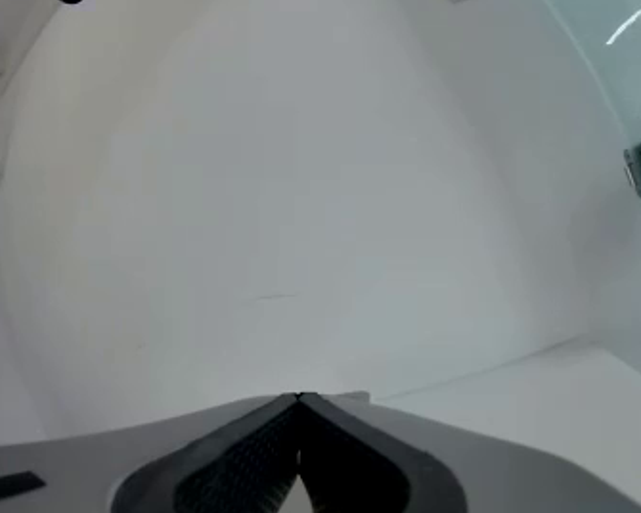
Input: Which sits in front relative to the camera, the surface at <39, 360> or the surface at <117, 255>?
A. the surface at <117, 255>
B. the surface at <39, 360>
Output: A
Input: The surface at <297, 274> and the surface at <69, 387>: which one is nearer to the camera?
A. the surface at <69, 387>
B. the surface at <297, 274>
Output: B
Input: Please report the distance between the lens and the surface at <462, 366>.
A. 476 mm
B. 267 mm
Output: A
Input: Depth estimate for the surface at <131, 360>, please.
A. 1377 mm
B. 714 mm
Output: B
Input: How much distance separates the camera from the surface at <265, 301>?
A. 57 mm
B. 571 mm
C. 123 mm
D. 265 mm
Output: B
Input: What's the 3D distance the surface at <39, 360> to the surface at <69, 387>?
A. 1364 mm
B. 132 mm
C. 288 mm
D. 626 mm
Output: C
